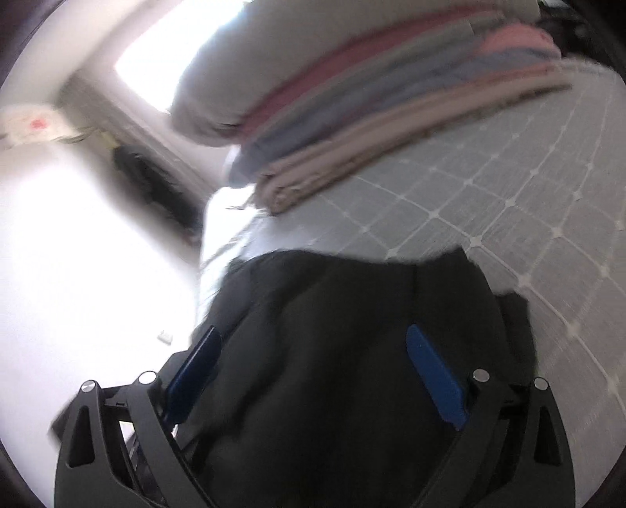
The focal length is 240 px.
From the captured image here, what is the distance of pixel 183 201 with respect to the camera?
1.82 m

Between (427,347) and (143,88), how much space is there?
98.81 inches

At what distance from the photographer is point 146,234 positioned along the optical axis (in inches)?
61.87

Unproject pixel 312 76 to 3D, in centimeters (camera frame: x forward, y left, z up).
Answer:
(35.9, 0.6, 35.4)

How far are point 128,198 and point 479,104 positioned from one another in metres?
2.23

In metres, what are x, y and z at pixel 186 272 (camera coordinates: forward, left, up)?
(1.777, 1.049, -0.077)

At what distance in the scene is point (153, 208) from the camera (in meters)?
1.75

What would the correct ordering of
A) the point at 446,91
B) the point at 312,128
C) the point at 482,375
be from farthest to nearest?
the point at 312,128
the point at 446,91
the point at 482,375

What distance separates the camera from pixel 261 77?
0.37m

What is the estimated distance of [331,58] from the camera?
0.32 m

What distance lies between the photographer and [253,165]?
517 millimetres

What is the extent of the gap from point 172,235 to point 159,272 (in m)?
0.45

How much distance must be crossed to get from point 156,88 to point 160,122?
13.68 inches

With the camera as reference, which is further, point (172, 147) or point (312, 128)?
point (172, 147)

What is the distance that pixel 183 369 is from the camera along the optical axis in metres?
0.08

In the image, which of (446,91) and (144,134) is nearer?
(446,91)

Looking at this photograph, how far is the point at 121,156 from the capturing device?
1411mm
